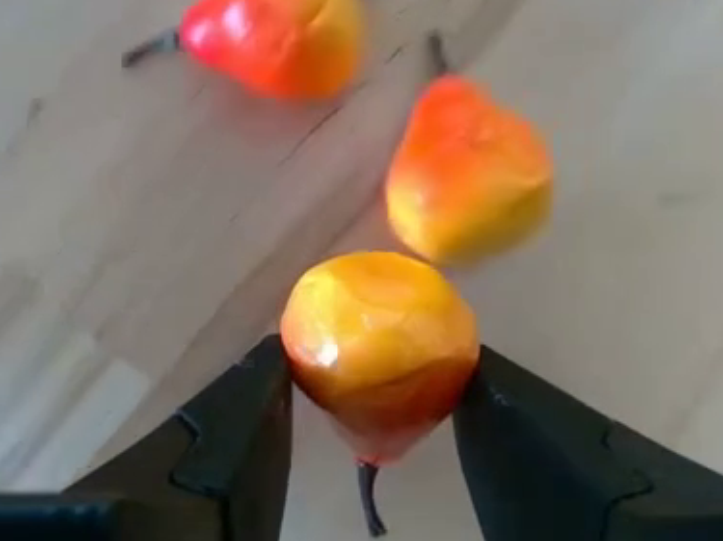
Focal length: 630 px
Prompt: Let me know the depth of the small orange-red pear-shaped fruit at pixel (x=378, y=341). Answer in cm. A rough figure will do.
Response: 9 cm

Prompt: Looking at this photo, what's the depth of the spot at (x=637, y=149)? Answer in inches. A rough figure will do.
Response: 6 in

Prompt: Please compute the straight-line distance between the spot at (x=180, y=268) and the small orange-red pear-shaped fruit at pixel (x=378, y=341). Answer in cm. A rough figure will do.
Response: 6 cm

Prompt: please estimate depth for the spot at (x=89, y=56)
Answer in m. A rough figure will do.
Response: 0.13 m

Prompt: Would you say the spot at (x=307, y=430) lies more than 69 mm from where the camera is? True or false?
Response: true

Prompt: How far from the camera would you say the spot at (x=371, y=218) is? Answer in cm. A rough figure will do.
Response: 13 cm

